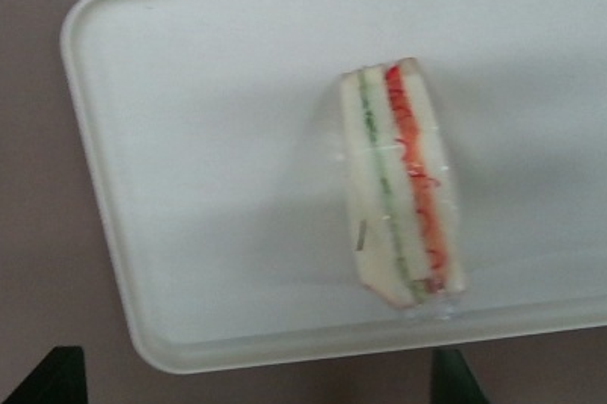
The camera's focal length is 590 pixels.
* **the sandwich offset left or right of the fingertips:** right: 6.6 cm
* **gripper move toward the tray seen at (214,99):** left: 4.5 cm, up: 5.9 cm, forward: 22.3 cm
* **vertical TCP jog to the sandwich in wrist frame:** up: 1.6 cm
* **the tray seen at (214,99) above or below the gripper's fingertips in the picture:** above
